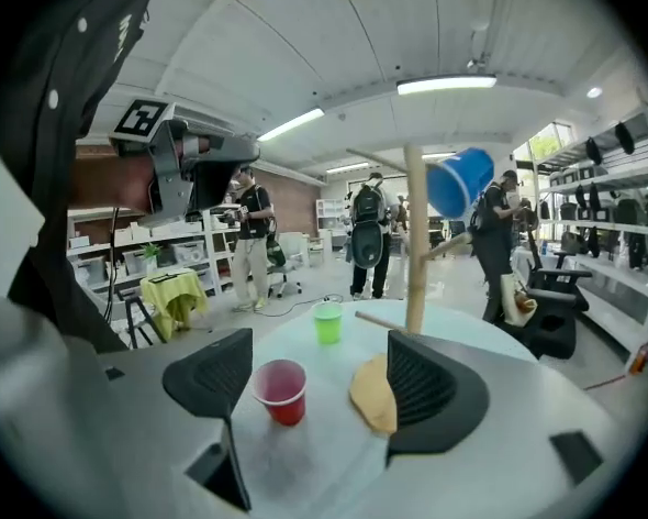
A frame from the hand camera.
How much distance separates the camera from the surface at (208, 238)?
2.19m
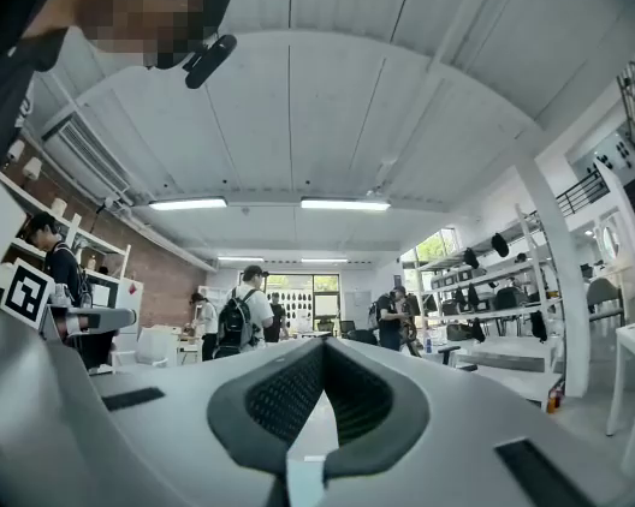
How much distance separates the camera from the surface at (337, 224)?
3.53m
